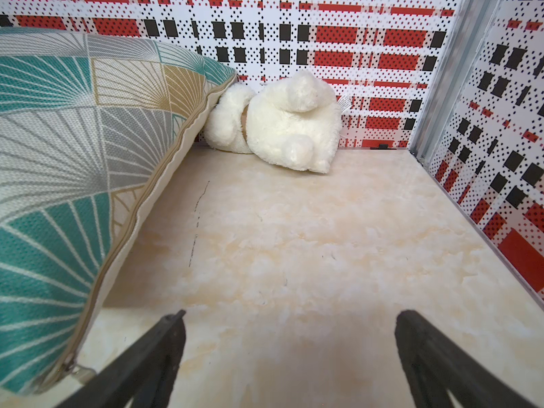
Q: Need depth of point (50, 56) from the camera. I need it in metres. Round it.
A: Estimated at 0.20 m.
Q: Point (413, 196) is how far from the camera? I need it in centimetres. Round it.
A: Roughly 33 cm.
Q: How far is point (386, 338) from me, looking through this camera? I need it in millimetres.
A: Maybe 190 mm.
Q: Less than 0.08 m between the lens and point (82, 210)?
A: No
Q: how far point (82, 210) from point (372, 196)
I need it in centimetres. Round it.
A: Roughly 32 cm in a straight line.
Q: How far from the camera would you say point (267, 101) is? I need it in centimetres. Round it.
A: Depth: 34 cm.
